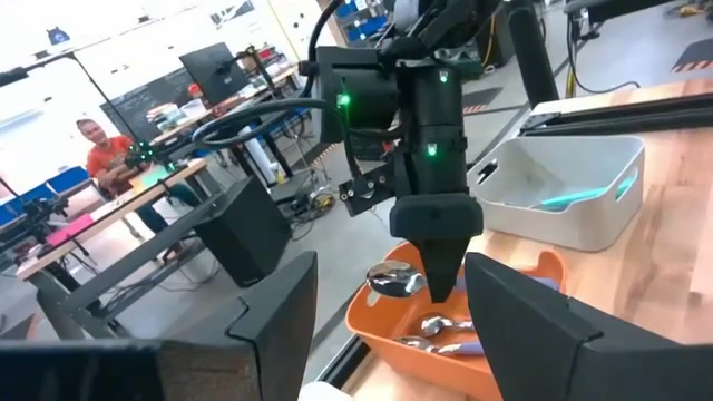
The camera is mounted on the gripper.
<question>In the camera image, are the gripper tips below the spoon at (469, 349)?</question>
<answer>No.</answer>
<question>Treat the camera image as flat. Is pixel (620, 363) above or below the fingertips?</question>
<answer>Below.</answer>
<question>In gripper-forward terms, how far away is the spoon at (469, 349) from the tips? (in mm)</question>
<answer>Approx. 200 millimeters.</answer>
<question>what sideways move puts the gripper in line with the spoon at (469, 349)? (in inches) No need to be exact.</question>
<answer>Right 4 inches.</answer>
